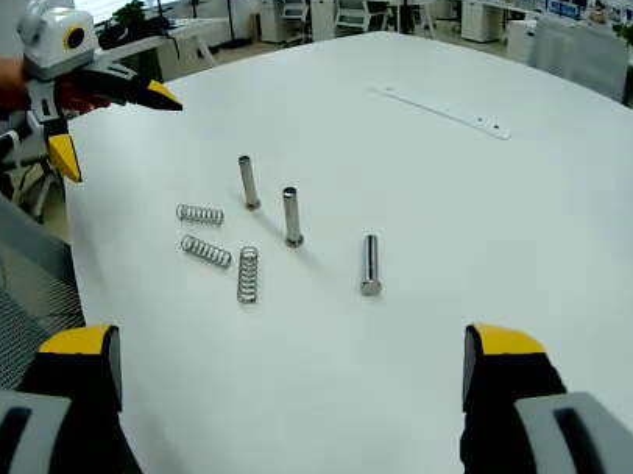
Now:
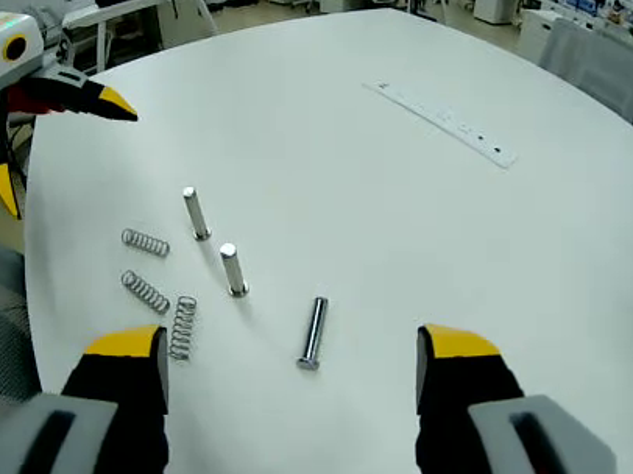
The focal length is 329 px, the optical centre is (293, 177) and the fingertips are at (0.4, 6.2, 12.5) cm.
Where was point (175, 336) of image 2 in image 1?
[242, 284]
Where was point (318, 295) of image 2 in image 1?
[368, 234]
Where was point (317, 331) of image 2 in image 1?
[373, 260]
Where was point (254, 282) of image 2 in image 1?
[308, 234]
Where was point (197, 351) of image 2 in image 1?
[263, 294]
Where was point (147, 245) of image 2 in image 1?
[202, 216]
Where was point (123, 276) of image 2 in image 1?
[183, 242]
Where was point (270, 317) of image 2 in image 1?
[327, 257]
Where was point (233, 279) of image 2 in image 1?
[291, 230]
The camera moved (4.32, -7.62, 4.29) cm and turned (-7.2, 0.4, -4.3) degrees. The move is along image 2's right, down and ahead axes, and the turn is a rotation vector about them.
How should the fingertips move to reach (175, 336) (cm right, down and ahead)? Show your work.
Match in image 1: (242, 284)
Lens distortion: too large to triangulate
Estimated depth ≈ 23.4 cm
Right of the camera ≈ -9.6 cm
Down from the camera ≈ 12.9 cm
From the fingertips = (right, down, depth) − fingertips = (-9.6, 12.9, 23.4) − (0.4, 6.2, 12.5) = (-10.0, 6.7, 10.9) cm
Would closing now pinch that exact spot? no
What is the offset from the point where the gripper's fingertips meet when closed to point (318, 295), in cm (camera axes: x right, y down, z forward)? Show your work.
Match in image 1: (368, 234)
Lens distortion: small
Corrected for the turn = (368, 234) rotated by (7.2, -0.4, 4.3) degrees = (362, 197)
Disparity in y = 197 − 295 = -98 px
Pixels from centre = 197 − 177 = 20 px
Depth = (focal length × move down − pixels from centre × move ahead) ÷ disparity = (329 × (-7.62) − 20 × 4.29) ÷ (-98) = (-2506.98 − 85.8) ÷ (-98) = -2592.78 ÷ (-98) = 26.5 cm
Right of the camera ≈ 2.1 cm
Down from the camera ≈ 10.0 cm
From the fingertips = (right, down, depth) − fingertips = (2.1, 10.0, 26.5) − (0.4, 6.2, 12.5) = (1.7, 3.8, 14.0) cm
Would closing now pinch that exact spot? no
